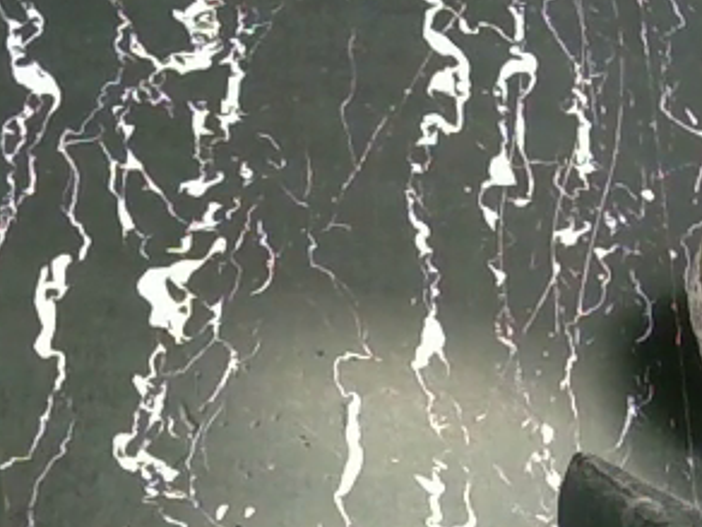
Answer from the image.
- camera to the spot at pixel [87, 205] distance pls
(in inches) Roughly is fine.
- 18 inches
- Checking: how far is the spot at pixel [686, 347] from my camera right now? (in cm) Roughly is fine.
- 47 centimeters
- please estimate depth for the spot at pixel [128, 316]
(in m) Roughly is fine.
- 0.42 meters
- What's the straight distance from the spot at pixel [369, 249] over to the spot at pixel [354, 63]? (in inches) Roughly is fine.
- 4 inches
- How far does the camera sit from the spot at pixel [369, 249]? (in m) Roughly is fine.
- 0.47 meters
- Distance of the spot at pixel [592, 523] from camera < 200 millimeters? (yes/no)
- yes
